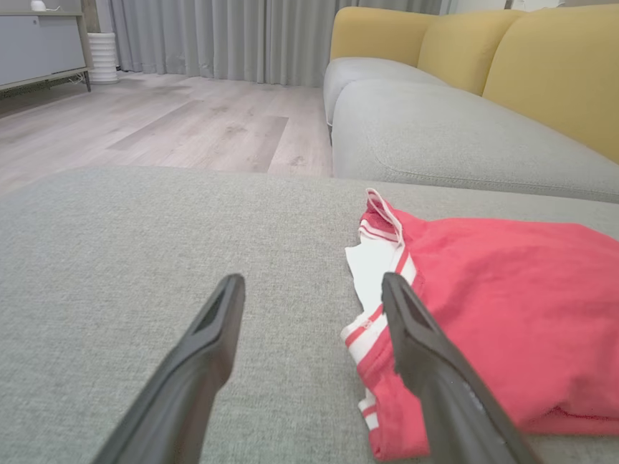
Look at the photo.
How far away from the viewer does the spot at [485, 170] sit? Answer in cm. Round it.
In this image, the depth of the spot at [485, 170] is roughly 61 centimetres.

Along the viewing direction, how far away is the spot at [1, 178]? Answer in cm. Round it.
The range from the camera to the spot at [1, 178] is 122 centimetres.

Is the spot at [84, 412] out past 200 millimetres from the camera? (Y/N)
N.

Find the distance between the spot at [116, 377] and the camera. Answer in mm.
The spot at [116, 377] sits 166 millimetres from the camera.

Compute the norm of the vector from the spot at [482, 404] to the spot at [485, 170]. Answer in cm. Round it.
distance from the spot at [482, 404] to the spot at [485, 170] is roughly 62 centimetres

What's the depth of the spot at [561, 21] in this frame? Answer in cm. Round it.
The estimated depth of the spot at [561, 21] from the camera is 107 centimetres.

